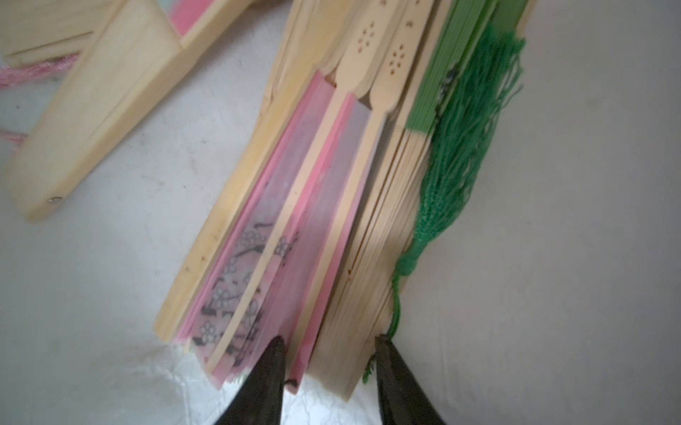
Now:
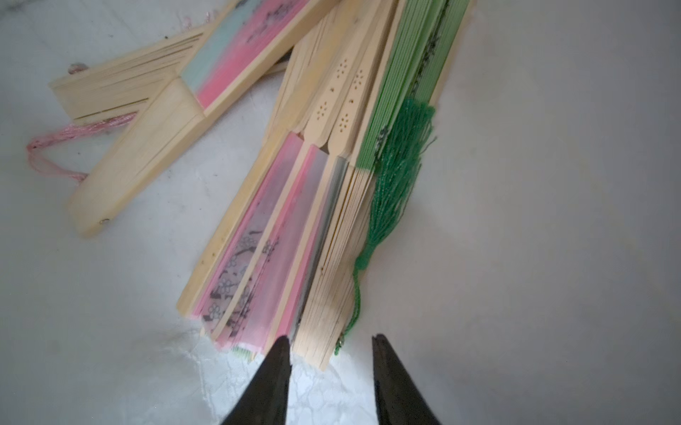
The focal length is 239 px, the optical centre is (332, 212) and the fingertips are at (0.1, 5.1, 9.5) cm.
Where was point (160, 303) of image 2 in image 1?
[133, 309]
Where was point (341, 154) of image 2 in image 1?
[390, 109]
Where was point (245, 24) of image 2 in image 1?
out of view
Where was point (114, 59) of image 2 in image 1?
out of view
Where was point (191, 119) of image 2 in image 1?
[163, 51]
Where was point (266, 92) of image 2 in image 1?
[273, 26]
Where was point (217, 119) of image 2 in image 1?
[203, 58]
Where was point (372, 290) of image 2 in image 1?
[418, 301]
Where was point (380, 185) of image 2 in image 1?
[440, 155]
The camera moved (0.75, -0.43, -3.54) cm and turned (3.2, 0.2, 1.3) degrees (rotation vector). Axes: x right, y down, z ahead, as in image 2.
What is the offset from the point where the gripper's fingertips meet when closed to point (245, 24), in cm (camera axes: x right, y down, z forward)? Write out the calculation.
In image 1: out of view, so can't triangulate
Estimated depth ≈ 12.4 cm
Right of the camera ≈ -4.6 cm
Down from the camera ≈ -9.1 cm
From the fingertips = (right, down, depth) − fingertips = (-4.6, -9.1, 12.4) − (0.1, 5.1, 9.5) = (-4.7, -14.2, 2.9) cm
Would closing now pinch that exact spot? no
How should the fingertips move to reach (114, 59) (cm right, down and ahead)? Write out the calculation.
In image 1: out of view, so can't triangulate
Estimated depth ≈ 14.6 cm
Right of the camera ≈ -13.4 cm
Down from the camera ≈ -8.8 cm
From the fingertips = (right, down, depth) − fingertips = (-13.4, -8.8, 14.6) − (0.1, 5.1, 9.5) = (-13.5, -13.9, 5.1) cm
Would closing now pinch that exact spot? no
